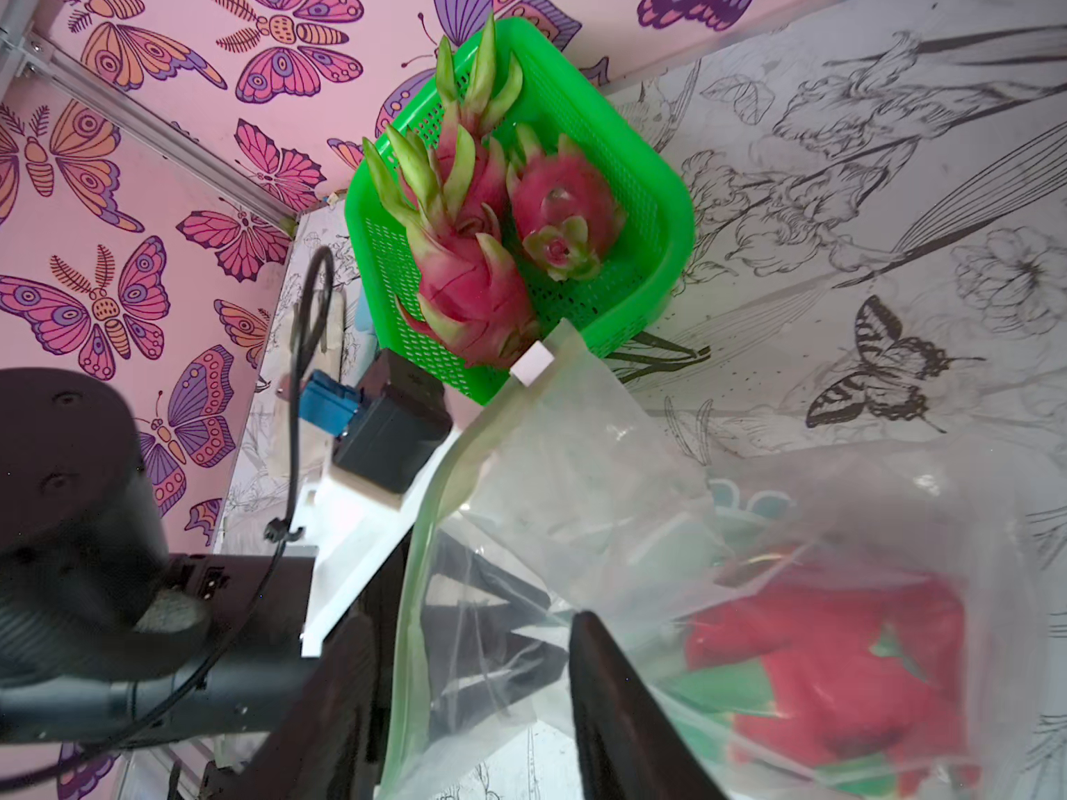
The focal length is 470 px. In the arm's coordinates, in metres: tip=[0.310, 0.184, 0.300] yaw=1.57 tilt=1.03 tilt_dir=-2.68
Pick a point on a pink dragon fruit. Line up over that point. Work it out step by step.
Pink dragon fruit: at (566, 210)
Spot straight below the gripper: (731, 614)
Gap right in the image ≈ -0.049 m
Gap up in the image ≈ 0.268 m
Image right, in the arm's axes = (cos(yaw), sin(yaw)) = (cos(1.57), sin(1.57)) = (0.001, 1.000)
Image up, in the arm's axes = (-sin(yaw), cos(yaw)) = (-1.000, 0.001)
Move = gap right × image right + gap up × image up = -0.049 × (0.001, 1.000) + 0.268 × (-1.000, 0.001) = (-0.268, -0.049) m
Goal = tip + move = (0.310, 0.184) + (-0.268, -0.049) = (0.042, 0.135) m
Length of the move = √((-0.268)² + (-0.049)²) = 0.272 m
Lined up before the move (within 0.02 m)? 0.272 ≥ 0.02, so no
